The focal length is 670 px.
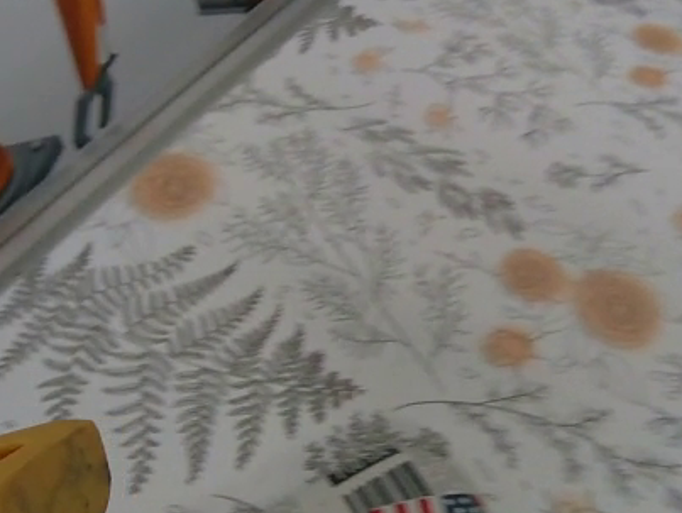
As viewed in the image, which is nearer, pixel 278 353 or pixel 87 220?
pixel 278 353

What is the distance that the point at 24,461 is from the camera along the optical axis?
8.4 cm

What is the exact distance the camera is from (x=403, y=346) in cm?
28.6

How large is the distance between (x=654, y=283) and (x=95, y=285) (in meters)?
0.25

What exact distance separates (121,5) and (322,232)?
181 millimetres

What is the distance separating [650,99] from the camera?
36.4 centimetres

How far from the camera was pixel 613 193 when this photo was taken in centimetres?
32.8

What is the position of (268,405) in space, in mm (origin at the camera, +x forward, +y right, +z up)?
(274, -28, -59)

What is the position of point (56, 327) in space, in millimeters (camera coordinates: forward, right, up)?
(295, -118, -29)

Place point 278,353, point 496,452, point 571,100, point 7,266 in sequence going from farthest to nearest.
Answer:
point 571,100 → point 7,266 → point 278,353 → point 496,452

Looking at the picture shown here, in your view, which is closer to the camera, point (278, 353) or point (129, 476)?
point (129, 476)

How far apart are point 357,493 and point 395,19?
0.940 feet

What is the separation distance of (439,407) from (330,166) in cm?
13.4

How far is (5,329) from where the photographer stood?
0.29 meters

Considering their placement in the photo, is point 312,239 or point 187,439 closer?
point 187,439

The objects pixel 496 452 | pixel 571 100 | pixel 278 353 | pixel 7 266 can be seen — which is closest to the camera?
pixel 496 452

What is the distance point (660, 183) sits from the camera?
0.33 m

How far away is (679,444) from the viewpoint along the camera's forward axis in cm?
26.0

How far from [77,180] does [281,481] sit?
0.19m

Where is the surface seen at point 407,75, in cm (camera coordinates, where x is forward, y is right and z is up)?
(37.6, 3.8, 10.4)

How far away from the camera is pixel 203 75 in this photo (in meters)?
0.38

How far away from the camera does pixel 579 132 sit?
351mm
